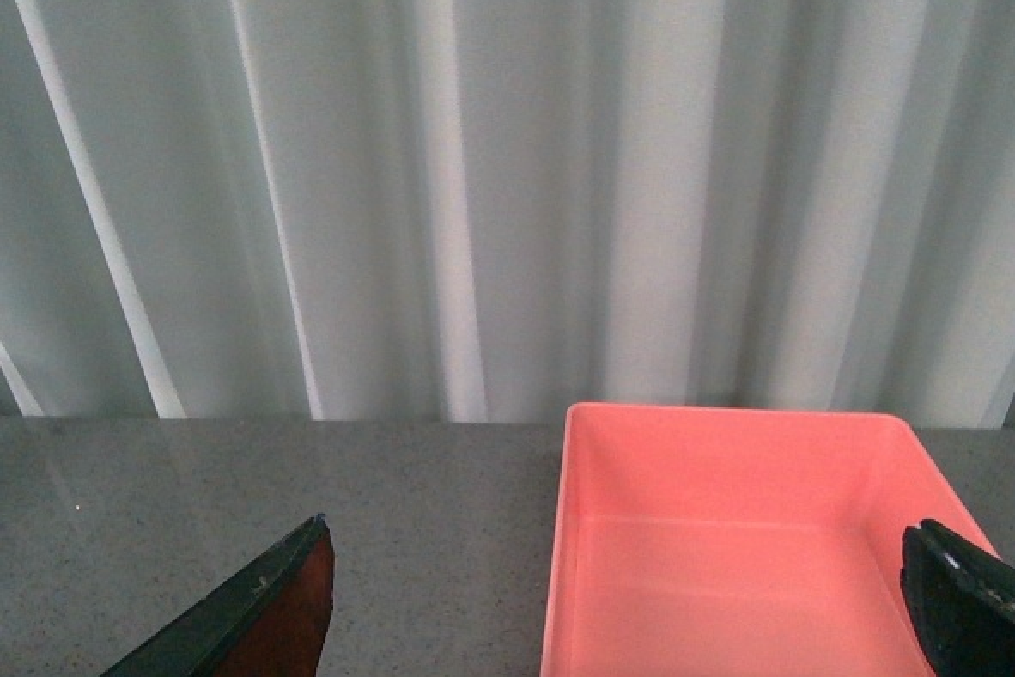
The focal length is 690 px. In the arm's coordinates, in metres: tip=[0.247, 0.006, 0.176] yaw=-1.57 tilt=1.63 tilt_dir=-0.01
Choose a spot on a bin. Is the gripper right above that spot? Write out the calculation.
Bin: at (739, 602)
Spot straight below the gripper: below the picture
Offset right in the picture ≈ 0.117 m
Offset up in the picture ≈ 0.275 m
Picture right, in the arm's axes = (cos(yaw), sin(yaw)) = (cos(-1.57), sin(-1.57)) = (0.001, -1.000)
Picture up, in the arm's axes = (-sin(yaw), cos(yaw)) = (1.000, 0.001)
Move = offset right * picture right + offset up * picture up = 0.117 * (0.001, -1.000) + 0.275 * (1.000, 0.001) = (0.275, -0.117) m
New position = tip + move = (0.247, 0.006) + (0.275, -0.117) = (0.522, -0.111) m
Distance to move = sqrt(0.275^2 + (-0.117)^2) = 0.299 m
Lined up (within 0.02 m)? 0.299 >= 0.02, so no
